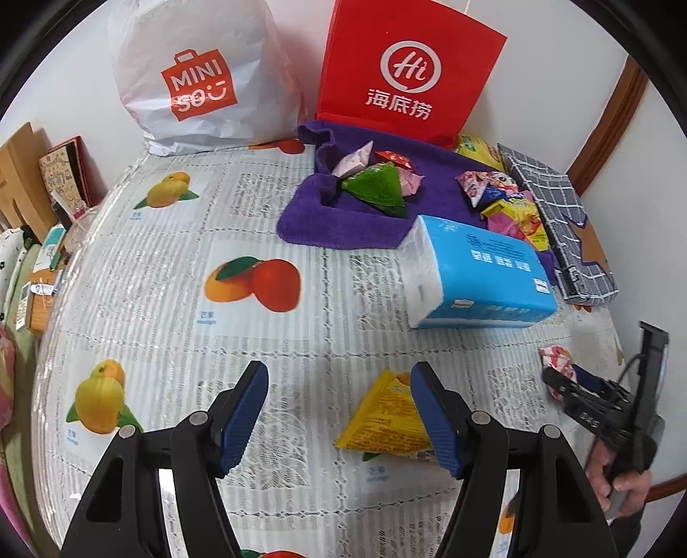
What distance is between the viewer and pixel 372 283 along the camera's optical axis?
0.774 feet

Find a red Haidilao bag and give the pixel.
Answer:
[408,69]

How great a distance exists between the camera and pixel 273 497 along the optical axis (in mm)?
135

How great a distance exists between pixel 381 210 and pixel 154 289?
24.5 centimetres

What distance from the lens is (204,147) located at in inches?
11.69

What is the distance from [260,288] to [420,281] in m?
0.13

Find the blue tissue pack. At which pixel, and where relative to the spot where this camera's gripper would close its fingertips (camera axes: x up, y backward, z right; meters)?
(477, 275), offset (0.053, -0.057, 0.109)

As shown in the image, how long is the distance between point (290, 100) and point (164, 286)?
0.956 feet

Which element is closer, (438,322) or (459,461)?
(459,461)

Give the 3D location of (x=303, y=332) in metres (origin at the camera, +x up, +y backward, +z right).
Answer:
(-0.027, -0.201, -0.028)

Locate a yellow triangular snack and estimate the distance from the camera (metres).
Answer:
(382, 416), 0.155 metres

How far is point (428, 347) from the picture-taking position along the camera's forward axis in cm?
21.5

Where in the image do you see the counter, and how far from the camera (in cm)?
[172,309], 18.7 cm

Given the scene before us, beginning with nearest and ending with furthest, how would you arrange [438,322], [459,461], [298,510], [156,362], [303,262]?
1. [459,461]
2. [298,510]
3. [156,362]
4. [438,322]
5. [303,262]

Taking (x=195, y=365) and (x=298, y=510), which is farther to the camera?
(x=195, y=365)

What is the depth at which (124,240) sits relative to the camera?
20.8 cm

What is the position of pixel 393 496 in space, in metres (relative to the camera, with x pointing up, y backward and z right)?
(-0.141, -0.146, 0.038)

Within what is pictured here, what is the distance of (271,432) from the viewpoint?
0.519ft

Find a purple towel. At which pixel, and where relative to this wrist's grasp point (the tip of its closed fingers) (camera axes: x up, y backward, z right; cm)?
[369, 215], offset (10.9, -9.7, 2.7)

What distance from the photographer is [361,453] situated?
0.524 feet

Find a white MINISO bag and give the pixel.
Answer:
[193,82]

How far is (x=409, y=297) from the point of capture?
0.23m

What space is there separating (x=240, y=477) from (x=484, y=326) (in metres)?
0.25
